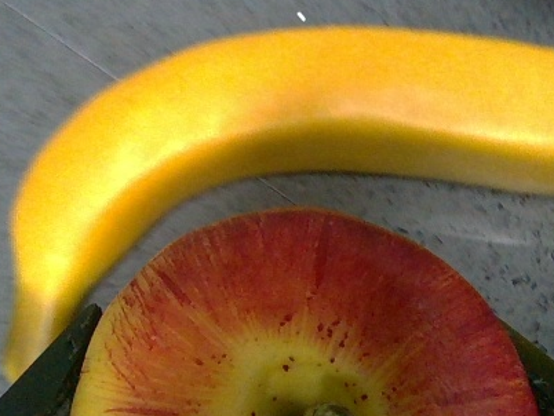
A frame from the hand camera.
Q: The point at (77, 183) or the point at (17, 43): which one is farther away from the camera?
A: point at (17, 43)
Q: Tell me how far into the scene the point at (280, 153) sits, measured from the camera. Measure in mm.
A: 155
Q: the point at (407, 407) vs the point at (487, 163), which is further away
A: point at (487, 163)
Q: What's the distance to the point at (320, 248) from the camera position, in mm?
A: 74
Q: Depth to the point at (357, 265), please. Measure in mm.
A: 73
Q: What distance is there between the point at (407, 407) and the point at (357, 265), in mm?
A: 18
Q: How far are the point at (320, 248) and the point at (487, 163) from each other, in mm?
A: 91
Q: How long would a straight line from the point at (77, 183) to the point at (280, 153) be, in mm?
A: 57
